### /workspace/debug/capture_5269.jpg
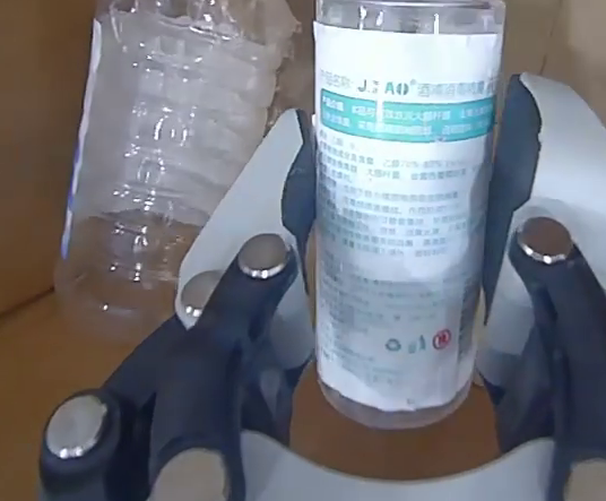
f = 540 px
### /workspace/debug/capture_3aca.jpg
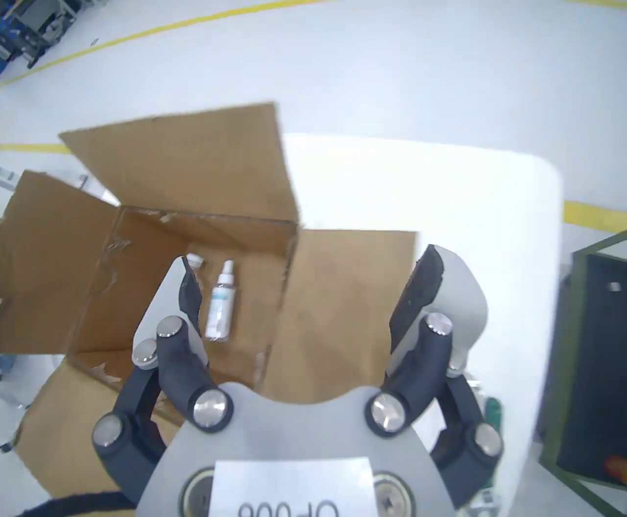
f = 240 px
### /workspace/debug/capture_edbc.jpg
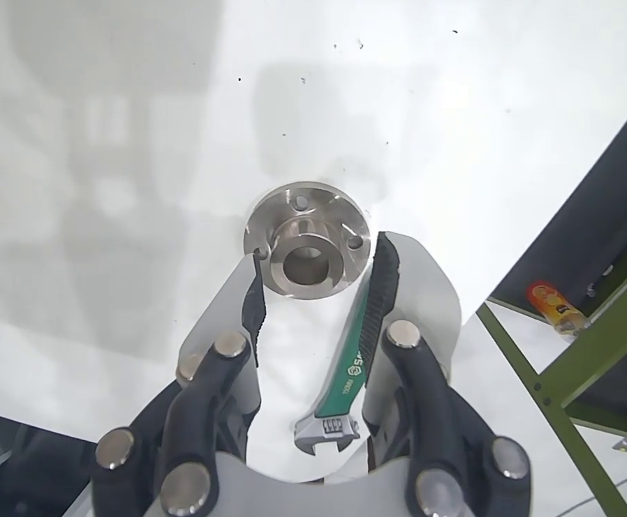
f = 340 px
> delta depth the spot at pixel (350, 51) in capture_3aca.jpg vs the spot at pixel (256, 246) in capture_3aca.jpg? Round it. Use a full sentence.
The spot at pixel (350, 51) in capture_3aca.jpg sits deeper in the scene than the spot at pixel (256, 246) in capture_3aca.jpg, by 0.94 m.
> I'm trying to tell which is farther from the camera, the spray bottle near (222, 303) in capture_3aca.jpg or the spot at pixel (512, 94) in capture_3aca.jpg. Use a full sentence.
Ranking the spray bottle near (222, 303) in capture_3aca.jpg and the spot at pixel (512, 94) in capture_3aca.jpg by depth, the farther comes out as the spot at pixel (512, 94) in capture_3aca.jpg.
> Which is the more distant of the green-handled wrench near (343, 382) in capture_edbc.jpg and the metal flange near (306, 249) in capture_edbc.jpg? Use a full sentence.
Given the green-handled wrench near (343, 382) in capture_edbc.jpg and the metal flange near (306, 249) in capture_edbc.jpg, the farther one from the lens is the green-handled wrench.
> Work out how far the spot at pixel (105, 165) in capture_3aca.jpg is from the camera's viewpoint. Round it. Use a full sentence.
Seen from the camera, the spot at pixel (105, 165) in capture_3aca.jpg lies at a depth of 0.29 m.
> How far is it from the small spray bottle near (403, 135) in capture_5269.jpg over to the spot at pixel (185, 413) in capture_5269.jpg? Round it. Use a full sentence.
The direct distance between the small spray bottle near (403, 135) in capture_5269.jpg and the spot at pixel (185, 413) in capture_5269.jpg works out to 0.06 m.
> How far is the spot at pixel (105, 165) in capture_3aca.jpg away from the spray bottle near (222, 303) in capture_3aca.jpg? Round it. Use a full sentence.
A string stretched from the spot at pixel (105, 165) in capture_3aca.jpg to the spray bottle near (222, 303) in capture_3aca.jpg would measure 0.26 m.
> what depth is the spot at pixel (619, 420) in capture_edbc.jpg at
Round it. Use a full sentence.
The estimated depth of the spot at pixel (619, 420) in capture_edbc.jpg from the camera is 0.52 m.
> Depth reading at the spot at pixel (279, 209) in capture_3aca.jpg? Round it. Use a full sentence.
As far as I can tell, the spot at pixel (279, 209) in capture_3aca.jpg is 0.26 m from the camera.
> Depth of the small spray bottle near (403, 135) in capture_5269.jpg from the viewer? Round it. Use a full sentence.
The small spray bottle near (403, 135) in capture_5269.jpg is at a depth of 0.10 m.
